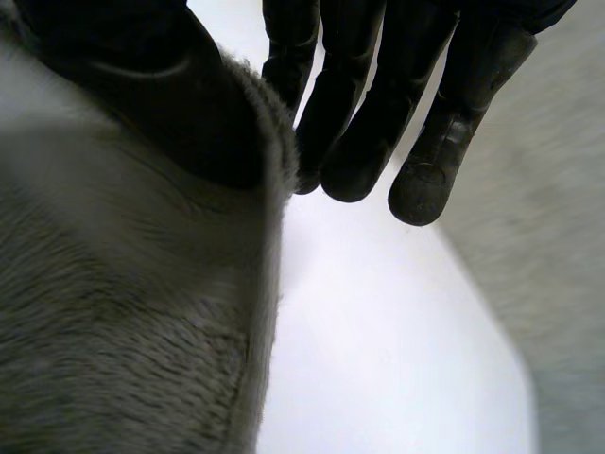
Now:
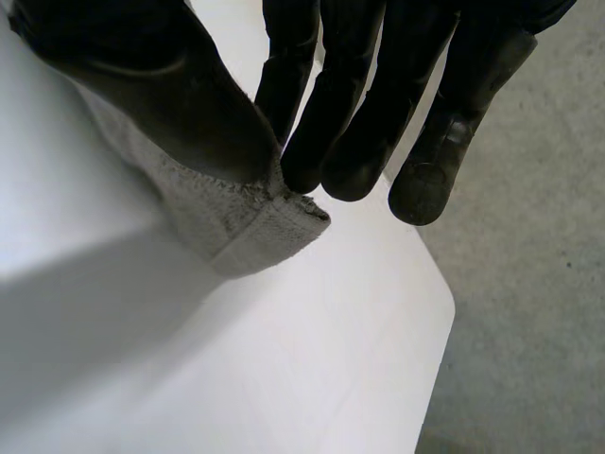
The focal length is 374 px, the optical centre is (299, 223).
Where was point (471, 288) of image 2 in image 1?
[546, 356]
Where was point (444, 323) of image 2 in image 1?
[525, 406]
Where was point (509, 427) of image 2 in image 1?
out of view
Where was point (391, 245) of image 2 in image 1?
[457, 310]
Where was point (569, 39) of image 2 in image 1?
out of view
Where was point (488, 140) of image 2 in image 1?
[565, 176]
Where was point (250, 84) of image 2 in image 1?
hidden
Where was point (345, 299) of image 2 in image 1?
[429, 408]
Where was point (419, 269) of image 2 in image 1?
[486, 336]
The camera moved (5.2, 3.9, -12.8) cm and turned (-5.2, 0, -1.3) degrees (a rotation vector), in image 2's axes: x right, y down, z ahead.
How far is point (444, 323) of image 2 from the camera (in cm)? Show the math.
Same point in image 1: (525, 406)
Lens distortion: small
Corrected for the turn = (525, 406) rotated by (5.2, 0, 1.3) degrees = (512, 370)
Shift in x = 512 - 444 = 68 px
Pixels from centre = 512 - 299 = 213 px
Depth = (focal length * move right - pixels from centre * move ahead) / shift = (374 * 5.2 - 213 * (-12.8)) / 68 = (1944.8 - (-2726.4)) / 68 = 4671.2 / 68 = 68.7 cm
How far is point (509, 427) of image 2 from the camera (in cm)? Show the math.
Same point in image 1: out of view, so can't triangulate
Depth ≈ 79.4 cm
